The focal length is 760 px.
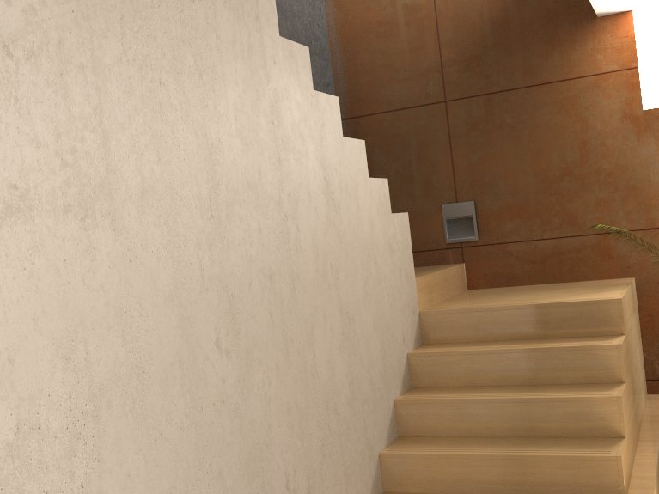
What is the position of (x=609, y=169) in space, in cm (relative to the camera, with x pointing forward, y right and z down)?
(459, 171, -47)

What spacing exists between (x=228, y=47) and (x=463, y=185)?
267cm

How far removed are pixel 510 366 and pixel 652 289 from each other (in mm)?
1407

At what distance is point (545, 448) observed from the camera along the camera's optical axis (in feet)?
10.6

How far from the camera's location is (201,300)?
2355 mm

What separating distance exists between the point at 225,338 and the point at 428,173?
2.92m

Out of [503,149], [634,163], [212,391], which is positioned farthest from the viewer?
[503,149]

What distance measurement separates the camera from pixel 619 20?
4.50m

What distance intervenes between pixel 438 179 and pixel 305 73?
2098mm

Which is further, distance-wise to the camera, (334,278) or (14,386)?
(334,278)

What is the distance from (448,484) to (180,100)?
202 centimetres

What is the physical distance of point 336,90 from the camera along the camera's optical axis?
5.34 m

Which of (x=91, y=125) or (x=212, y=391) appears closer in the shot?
(x=91, y=125)

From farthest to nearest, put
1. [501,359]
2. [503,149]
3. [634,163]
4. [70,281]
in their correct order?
[503,149]
[634,163]
[501,359]
[70,281]

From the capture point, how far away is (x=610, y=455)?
3.02 m

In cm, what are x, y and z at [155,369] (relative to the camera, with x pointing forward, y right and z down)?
(214, -48, 34)

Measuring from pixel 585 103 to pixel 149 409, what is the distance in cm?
352

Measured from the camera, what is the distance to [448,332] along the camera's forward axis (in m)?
4.06

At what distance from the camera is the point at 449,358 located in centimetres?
380

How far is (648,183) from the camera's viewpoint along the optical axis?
14.7ft

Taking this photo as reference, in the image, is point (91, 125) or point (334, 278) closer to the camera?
point (91, 125)

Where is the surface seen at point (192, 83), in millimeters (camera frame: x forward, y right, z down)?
(2416, -432, -514)

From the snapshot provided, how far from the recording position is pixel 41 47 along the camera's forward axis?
1871mm
